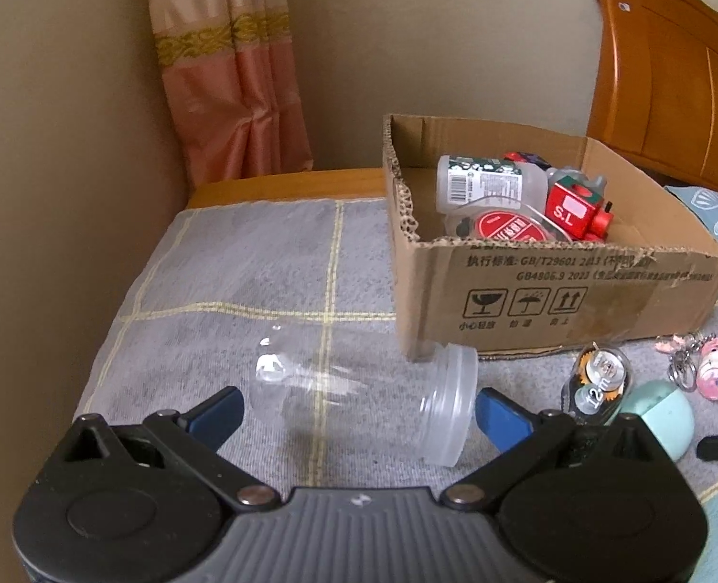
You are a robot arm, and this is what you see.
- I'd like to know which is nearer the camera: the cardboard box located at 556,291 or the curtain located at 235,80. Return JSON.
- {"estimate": "cardboard box"}
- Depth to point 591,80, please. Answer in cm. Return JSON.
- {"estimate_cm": 65.2}
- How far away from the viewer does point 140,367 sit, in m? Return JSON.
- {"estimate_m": 0.183}
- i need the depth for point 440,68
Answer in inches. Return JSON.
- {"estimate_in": 27.9}
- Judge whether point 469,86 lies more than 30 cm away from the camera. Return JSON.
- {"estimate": true}
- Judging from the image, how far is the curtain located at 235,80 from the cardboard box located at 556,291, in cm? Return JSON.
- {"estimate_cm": 55.0}
